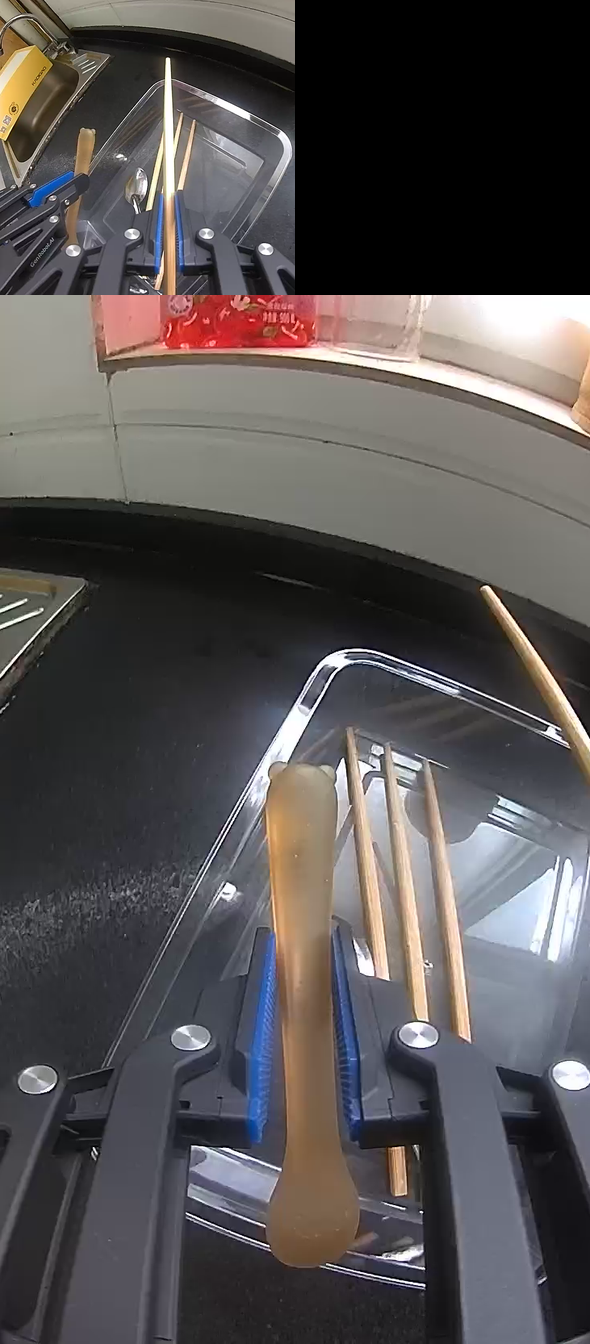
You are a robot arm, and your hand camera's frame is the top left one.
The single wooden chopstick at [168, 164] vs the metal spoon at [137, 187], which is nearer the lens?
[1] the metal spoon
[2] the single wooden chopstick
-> 2
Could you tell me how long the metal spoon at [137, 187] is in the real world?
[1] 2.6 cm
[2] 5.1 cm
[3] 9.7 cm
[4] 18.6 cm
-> 2
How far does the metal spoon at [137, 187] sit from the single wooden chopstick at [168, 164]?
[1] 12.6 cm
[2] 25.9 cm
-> 1
